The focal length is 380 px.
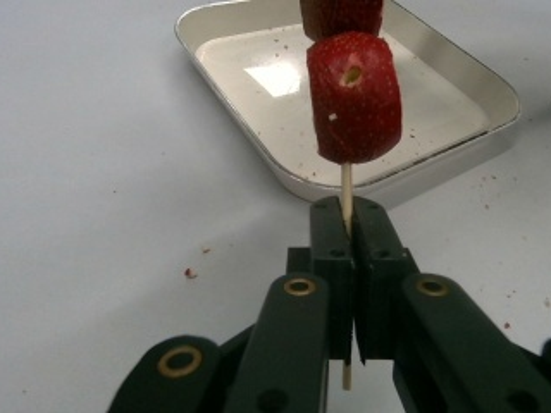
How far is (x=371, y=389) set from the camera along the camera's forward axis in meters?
0.114

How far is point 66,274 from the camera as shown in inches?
5.19

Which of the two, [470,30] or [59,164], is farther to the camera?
[470,30]

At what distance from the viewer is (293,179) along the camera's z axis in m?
0.142

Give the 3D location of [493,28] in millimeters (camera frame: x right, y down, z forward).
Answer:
(173, -142, 282)

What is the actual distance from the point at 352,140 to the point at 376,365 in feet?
0.226

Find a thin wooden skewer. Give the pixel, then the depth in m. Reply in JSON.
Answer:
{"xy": [346, 184], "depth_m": 0.091}

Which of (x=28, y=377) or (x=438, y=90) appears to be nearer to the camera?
(x=28, y=377)

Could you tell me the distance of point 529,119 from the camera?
21.2cm

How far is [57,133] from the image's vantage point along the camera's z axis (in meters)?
0.172

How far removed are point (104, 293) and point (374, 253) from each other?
9.6cm

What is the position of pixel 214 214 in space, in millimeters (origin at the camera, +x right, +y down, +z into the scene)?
(-24, 3, 151)

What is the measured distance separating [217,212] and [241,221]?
0.010 meters

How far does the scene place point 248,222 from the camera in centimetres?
15.0

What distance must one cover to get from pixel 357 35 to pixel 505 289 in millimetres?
117

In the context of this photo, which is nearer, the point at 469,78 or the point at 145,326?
the point at 145,326

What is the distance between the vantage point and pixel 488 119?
0.201 meters

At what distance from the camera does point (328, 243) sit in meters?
0.080
